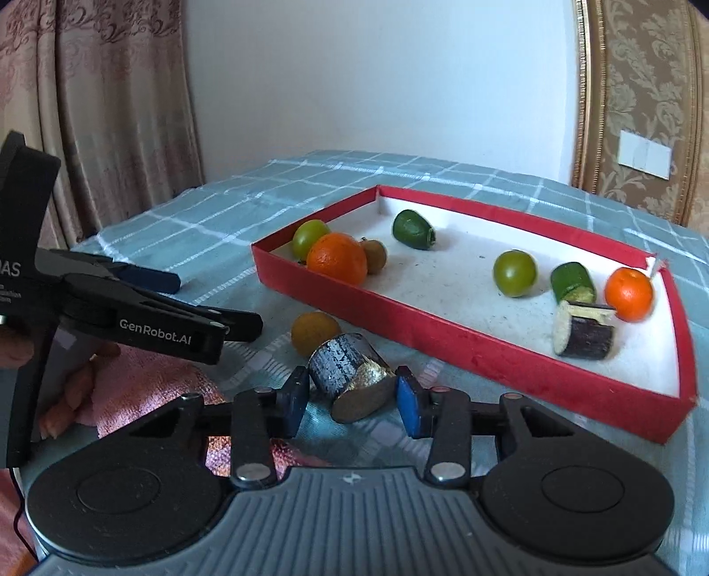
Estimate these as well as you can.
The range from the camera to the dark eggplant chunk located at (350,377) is twelve centimetres.
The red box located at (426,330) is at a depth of seventeen centimetres.
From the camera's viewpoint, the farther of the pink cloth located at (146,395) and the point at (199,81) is the point at (199,81).
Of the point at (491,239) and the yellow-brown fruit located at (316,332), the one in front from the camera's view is the yellow-brown fruit located at (316,332).
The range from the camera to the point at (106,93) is sixty-seven centimetres.
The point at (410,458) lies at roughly thirteen centimetres from the camera.
